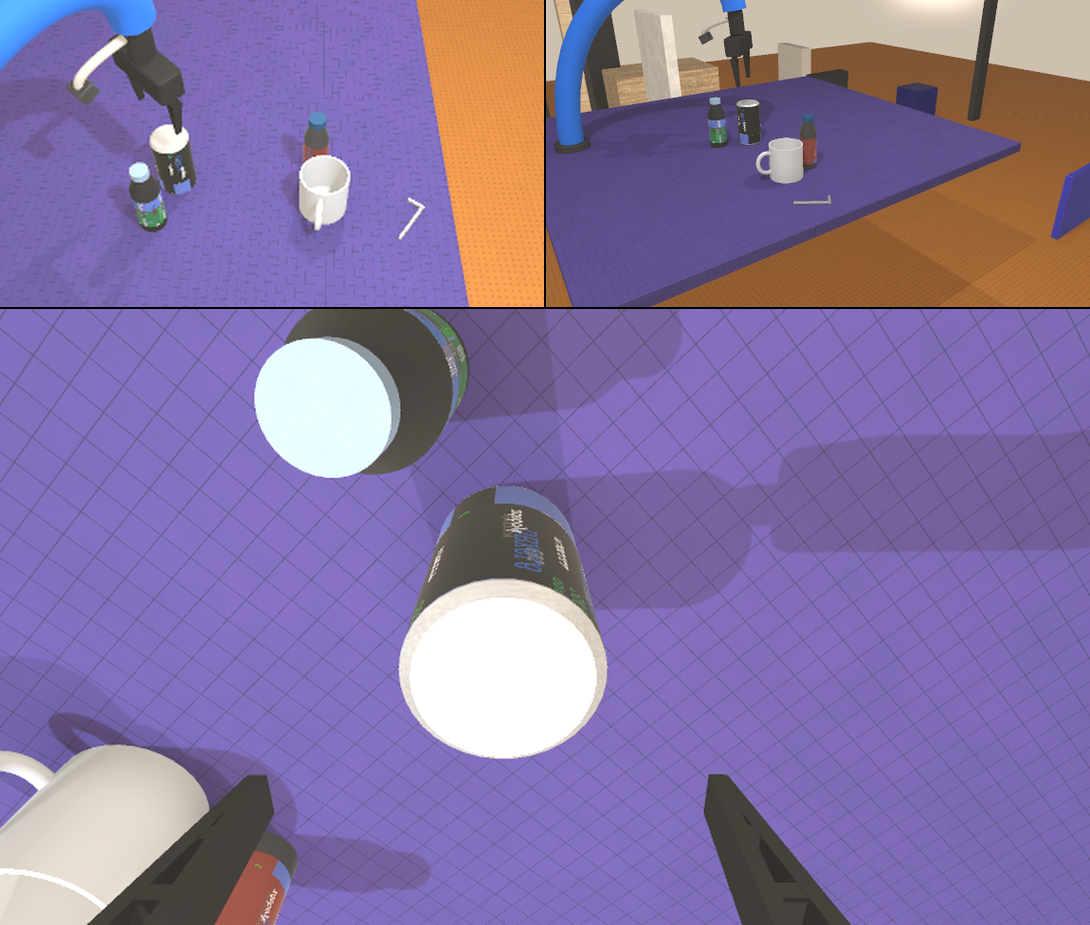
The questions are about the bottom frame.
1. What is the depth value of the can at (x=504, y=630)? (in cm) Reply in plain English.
Depth: 18.6 cm.
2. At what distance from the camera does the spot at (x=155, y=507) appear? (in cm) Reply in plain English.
That's 28.6 cm.
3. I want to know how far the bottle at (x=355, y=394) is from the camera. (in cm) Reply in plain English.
The bottle at (x=355, y=394) sits about 13.8 cm away.
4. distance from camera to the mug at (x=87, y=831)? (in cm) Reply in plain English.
That's 29.1 cm.
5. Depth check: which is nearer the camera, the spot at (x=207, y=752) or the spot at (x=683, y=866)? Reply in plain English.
That would be the spot at (x=207, y=752).
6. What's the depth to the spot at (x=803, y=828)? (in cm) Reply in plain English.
I'd say 39.3 cm.
